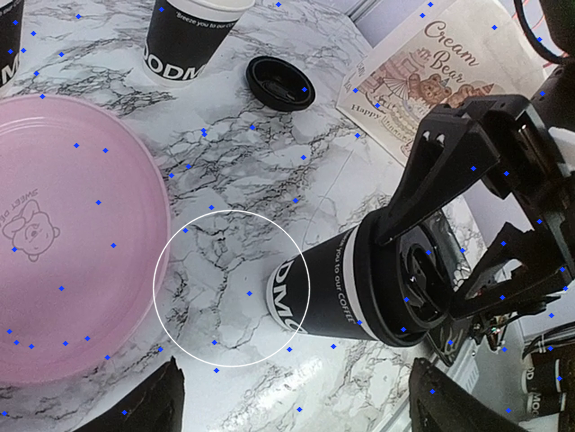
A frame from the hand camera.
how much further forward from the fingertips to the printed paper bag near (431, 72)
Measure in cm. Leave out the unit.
32.5
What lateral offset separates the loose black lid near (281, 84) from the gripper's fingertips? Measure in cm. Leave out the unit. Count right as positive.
-1.8
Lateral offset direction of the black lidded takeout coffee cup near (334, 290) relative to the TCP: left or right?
right
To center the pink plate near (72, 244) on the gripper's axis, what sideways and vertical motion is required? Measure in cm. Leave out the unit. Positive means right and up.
[-15.0, +0.4]
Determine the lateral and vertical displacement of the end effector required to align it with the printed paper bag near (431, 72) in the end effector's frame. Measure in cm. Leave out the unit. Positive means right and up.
[+17.9, +12.5]
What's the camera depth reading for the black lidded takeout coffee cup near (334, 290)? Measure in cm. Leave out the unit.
16.8
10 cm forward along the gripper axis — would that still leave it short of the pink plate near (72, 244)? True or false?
false
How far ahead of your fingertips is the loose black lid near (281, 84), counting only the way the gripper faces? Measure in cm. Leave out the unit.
33.5
